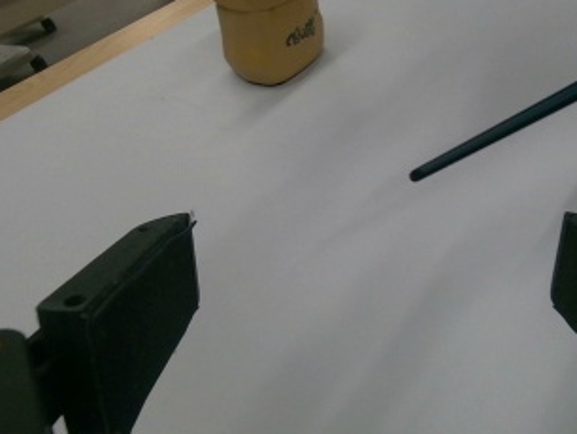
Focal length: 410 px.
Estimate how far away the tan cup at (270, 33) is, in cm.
31.8
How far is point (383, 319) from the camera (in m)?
0.20
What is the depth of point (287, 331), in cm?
19.8
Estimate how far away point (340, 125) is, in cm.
28.7
